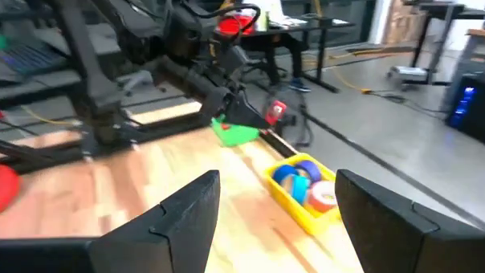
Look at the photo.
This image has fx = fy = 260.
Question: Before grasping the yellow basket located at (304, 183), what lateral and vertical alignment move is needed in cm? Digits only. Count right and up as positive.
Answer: [7.5, -19.1]

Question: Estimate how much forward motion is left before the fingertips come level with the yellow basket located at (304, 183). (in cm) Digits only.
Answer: 31.4

